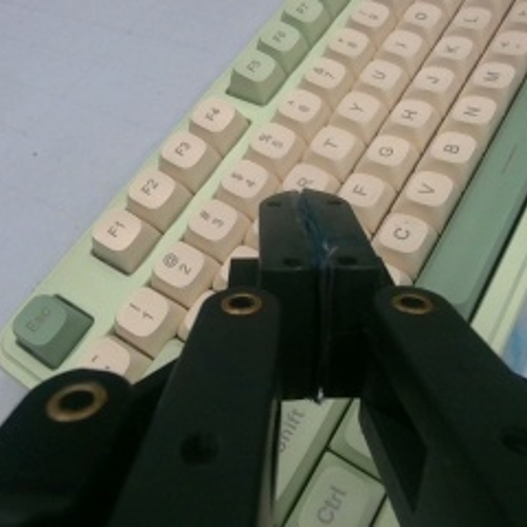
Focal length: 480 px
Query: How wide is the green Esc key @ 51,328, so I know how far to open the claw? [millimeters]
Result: 19mm.
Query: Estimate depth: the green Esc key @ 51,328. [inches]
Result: 5.8in.
